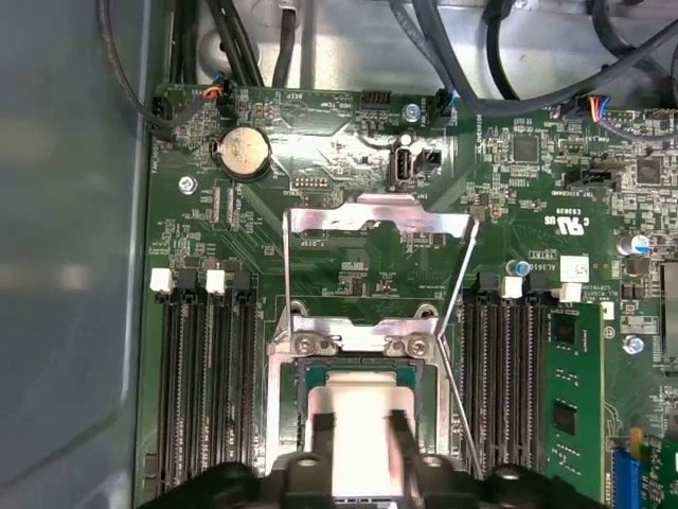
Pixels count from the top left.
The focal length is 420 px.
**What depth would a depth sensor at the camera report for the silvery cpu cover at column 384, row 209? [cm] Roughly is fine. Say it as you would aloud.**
thirteen centimetres

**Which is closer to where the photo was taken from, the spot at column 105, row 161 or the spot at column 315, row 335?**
the spot at column 105, row 161

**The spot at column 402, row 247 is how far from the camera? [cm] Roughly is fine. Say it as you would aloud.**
eighteen centimetres

